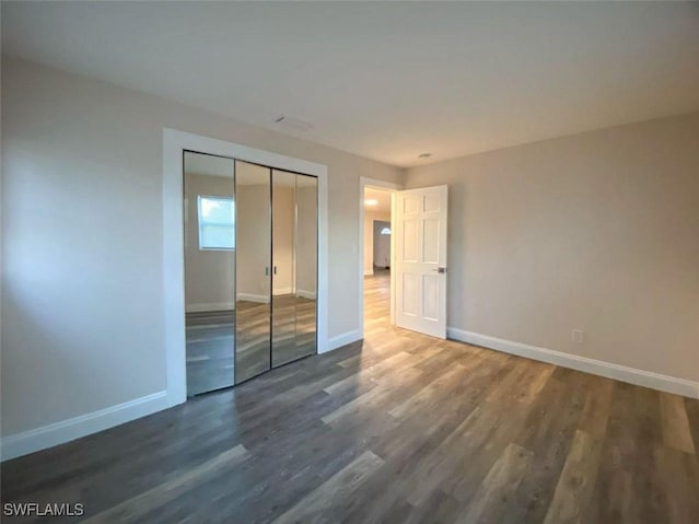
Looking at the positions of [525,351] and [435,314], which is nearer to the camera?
[525,351]

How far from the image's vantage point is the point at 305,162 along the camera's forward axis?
3.36 meters

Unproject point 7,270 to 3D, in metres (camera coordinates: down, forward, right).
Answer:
(0.05, 1.84, -2.06)

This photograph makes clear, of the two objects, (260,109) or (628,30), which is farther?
(260,109)

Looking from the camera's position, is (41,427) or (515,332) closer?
(41,427)

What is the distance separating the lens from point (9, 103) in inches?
71.5

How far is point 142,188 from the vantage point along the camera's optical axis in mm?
2308

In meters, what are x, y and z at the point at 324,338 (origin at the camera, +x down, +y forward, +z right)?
(0.93, 3.69, -0.30)

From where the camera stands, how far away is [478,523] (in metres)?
1.48

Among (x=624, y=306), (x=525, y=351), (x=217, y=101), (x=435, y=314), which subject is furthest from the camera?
(x=435, y=314)

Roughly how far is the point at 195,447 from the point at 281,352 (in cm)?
139

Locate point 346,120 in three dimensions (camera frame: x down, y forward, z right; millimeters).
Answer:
(-1291, 2788, -28)

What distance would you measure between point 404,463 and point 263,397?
136cm

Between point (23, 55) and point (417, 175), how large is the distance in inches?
157

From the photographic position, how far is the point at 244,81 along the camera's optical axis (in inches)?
83.5

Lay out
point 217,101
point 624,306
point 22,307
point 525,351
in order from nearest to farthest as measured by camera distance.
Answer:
1. point 22,307
2. point 217,101
3. point 624,306
4. point 525,351

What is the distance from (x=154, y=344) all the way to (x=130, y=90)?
1915 mm

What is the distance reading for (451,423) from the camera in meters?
2.29

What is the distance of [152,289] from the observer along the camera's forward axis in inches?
94.0

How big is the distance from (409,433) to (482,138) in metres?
2.96

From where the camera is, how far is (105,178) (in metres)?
2.15

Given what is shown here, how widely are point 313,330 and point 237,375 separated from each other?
3.21 ft

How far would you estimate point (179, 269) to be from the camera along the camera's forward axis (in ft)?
8.18
